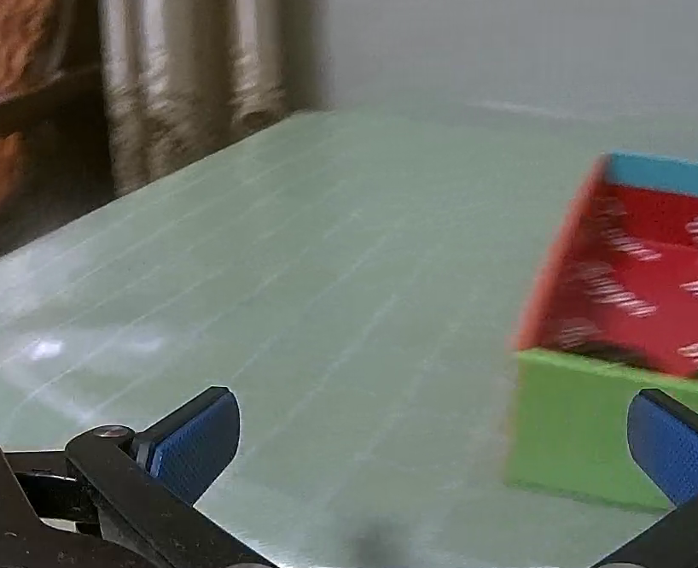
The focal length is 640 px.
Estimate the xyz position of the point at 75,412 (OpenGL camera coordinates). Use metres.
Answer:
(-0.120, -0.056, -0.256)

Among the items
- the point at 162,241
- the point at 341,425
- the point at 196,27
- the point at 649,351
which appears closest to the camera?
the point at 341,425

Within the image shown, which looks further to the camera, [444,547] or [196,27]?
[196,27]

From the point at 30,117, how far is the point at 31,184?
0.116 metres

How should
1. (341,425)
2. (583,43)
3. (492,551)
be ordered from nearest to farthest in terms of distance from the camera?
(492,551), (341,425), (583,43)

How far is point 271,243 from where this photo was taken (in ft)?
1.322

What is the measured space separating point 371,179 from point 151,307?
0.757 ft

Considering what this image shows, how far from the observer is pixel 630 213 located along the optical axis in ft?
1.237

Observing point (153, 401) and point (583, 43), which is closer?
point (153, 401)

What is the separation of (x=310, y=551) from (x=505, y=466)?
0.244ft

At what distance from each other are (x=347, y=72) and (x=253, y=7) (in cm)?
14.0

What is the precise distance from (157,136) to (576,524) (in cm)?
64.5

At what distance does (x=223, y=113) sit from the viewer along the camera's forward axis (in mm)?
758

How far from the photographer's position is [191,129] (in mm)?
717

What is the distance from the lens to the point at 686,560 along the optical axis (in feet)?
0.198

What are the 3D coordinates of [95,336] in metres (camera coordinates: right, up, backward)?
(-0.131, -0.028, -0.311)

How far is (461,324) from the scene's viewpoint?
313mm

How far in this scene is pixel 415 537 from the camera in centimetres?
19.5

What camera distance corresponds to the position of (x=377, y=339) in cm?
30.4

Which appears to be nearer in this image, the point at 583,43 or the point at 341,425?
the point at 341,425

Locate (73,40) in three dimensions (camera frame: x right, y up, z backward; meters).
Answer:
(-0.373, 0.309, -0.744)

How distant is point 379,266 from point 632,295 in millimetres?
145

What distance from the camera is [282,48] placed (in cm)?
77.3
